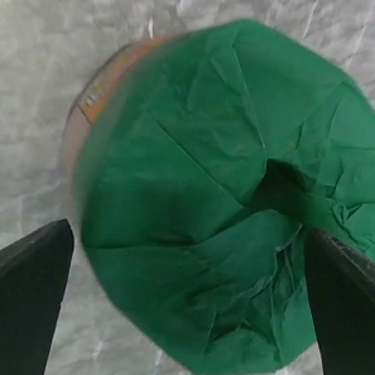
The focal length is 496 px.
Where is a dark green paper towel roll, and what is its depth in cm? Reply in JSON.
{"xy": [233, 200], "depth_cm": 15.0}
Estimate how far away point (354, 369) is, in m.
0.098
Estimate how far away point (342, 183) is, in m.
0.166
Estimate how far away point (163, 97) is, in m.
0.138
